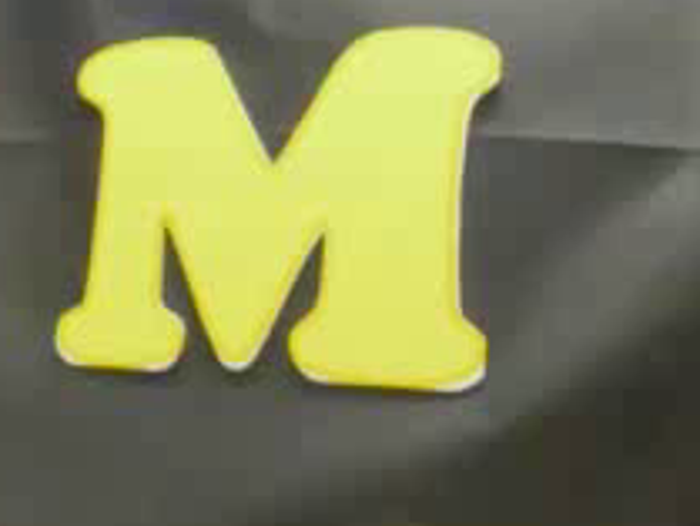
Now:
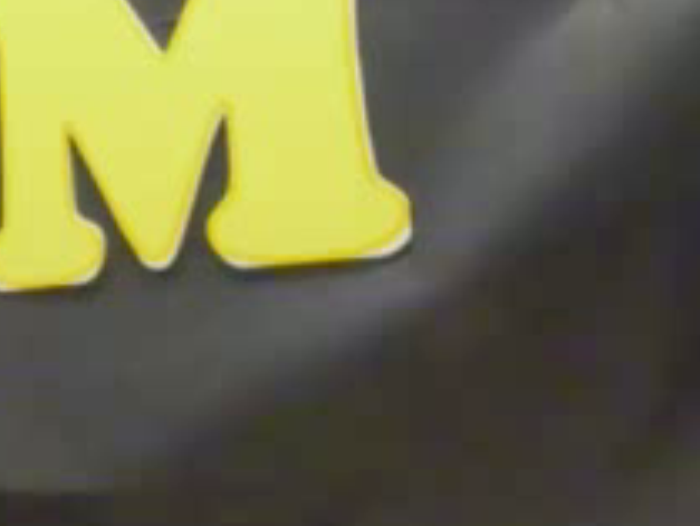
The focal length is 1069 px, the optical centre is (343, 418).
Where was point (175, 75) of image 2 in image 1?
[280, 186]
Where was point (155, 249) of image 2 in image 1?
[234, 350]
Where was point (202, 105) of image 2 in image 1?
[302, 220]
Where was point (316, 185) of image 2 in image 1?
[400, 315]
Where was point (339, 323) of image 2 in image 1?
[400, 446]
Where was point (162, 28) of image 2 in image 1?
[274, 138]
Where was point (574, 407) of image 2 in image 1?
out of view
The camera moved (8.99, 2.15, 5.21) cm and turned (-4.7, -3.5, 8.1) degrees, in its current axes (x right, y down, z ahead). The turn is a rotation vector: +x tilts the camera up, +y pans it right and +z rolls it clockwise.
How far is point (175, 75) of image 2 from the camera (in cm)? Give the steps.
In image 1: (280, 186)
Lens distortion: too large to triangulate
Depth by eye ≈ 75.4 cm
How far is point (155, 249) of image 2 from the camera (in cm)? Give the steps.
In image 1: (234, 350)
Lens distortion: too large to triangulate
Depth by eye ≈ 76.8 cm
